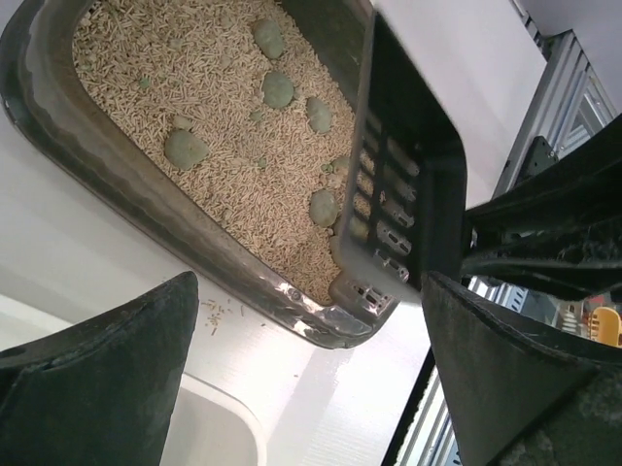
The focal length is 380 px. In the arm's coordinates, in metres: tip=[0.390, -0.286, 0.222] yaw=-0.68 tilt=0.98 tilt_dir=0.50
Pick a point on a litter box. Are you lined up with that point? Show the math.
Litter box: pixel (49, 104)
Going straight down, the gripper lands at: (216, 261)
Error right in the picture ≈ -0.097 m
Error up in the picture ≈ 0.093 m
Picture right, in the arm's axes = (cos(yaw), sin(yaw)) = (cos(-0.68), sin(-0.68)) = (0.778, -0.629)
Picture up, in the arm's axes = (-sin(yaw), cos(yaw)) = (0.629, 0.778)
Move = error right × picture right + error up × picture up = -0.097 × (0.778, -0.629) + 0.093 × (0.629, 0.778) = (-0.017, 0.133) m
Target = tip + move = (0.390, -0.286) + (-0.017, 0.133) = (0.373, -0.153) m
Distance to move = √((-0.017)² + 0.133²) = 0.134 m
Lined up (within 0.02 m)? 0.134 ≥ 0.02, so no
